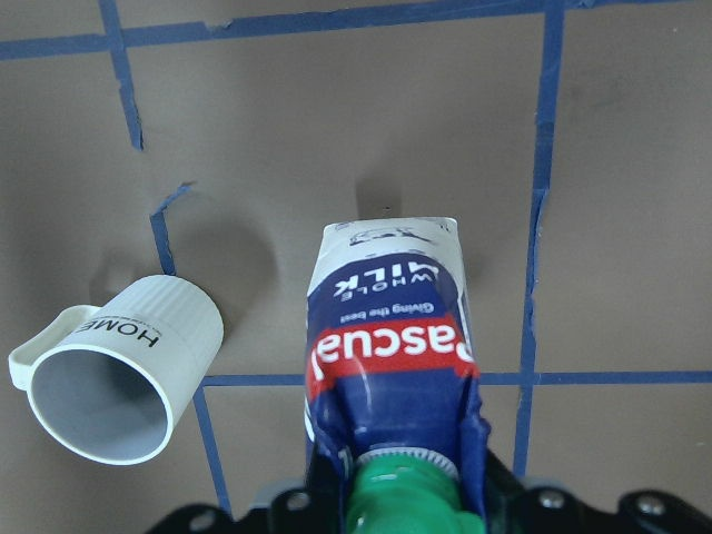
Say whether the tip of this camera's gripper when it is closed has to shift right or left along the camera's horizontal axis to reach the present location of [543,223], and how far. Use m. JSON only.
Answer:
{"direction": "right", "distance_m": 0.102}

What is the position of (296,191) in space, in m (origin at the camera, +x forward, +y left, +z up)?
(0.324, 0.039, 0.047)

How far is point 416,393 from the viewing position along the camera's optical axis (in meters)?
0.149

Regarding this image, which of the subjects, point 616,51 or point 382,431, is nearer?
point 382,431

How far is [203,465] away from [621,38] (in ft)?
1.379

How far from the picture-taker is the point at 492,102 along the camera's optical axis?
11.49 inches

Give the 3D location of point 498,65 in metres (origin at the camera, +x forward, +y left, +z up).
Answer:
(0.284, -0.077, 0.111)

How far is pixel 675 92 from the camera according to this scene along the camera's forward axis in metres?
0.281

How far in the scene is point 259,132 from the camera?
0.311m

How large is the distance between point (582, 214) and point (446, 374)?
0.205 metres

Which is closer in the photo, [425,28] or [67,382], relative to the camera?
[425,28]

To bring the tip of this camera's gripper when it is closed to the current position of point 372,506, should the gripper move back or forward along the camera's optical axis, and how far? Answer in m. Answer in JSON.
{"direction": "back", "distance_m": 0.034}

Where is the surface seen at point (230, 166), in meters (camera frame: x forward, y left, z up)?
(0.321, 0.079, 0.062)

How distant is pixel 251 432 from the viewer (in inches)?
16.04

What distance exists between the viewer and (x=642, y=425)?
371 mm

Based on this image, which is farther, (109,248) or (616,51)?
(109,248)

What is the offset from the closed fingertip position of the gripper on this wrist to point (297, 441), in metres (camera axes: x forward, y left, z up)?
(0.247, 0.059, -0.079)

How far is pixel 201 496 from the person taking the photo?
1.453 feet

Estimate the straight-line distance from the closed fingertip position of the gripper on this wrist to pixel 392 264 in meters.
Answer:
0.065

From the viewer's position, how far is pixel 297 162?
1.037 ft

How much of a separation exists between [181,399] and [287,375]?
99mm

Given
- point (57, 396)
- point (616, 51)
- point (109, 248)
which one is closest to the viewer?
point (616, 51)

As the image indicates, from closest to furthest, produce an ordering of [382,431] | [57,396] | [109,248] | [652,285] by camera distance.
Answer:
[382,431]
[57,396]
[652,285]
[109,248]

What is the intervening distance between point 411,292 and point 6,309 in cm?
35.0

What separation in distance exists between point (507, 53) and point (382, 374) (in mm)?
209

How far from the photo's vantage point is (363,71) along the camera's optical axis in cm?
29.1

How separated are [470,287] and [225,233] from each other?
0.540 feet
